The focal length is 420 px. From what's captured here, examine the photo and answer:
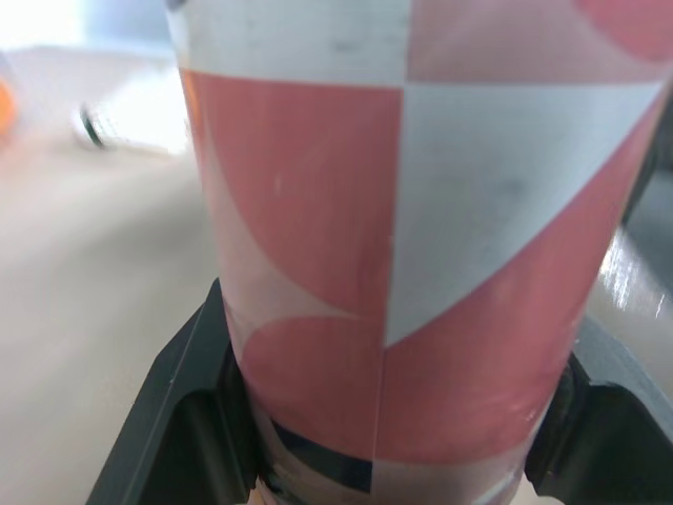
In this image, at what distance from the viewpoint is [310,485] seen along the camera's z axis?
6.1 cm

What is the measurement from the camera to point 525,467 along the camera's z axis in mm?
67

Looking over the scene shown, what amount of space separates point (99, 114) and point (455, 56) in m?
0.330

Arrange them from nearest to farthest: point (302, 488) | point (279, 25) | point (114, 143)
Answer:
1. point (279, 25)
2. point (302, 488)
3. point (114, 143)

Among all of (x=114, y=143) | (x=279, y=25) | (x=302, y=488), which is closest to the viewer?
(x=279, y=25)

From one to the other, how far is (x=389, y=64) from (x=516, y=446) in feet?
0.182

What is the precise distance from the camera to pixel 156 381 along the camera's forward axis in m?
0.060

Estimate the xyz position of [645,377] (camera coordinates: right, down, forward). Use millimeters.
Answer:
(46, 19, 61)

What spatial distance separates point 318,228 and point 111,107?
31.8 cm

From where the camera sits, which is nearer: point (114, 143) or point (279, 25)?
point (279, 25)

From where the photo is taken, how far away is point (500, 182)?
4.4 centimetres

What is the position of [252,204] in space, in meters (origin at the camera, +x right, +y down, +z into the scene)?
(-0.011, -0.006, 0.053)

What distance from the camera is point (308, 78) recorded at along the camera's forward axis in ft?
0.139

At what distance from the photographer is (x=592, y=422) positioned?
0.198ft

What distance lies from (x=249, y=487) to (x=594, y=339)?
0.062m

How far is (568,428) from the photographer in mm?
62

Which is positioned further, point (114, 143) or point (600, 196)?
point (114, 143)

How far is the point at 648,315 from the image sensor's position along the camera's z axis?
180 millimetres

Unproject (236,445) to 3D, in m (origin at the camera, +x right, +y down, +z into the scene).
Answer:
(-0.015, 0.030, 0.063)

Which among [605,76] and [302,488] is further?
[302,488]

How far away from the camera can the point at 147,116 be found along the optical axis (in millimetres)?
305

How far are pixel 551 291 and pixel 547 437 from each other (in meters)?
0.026
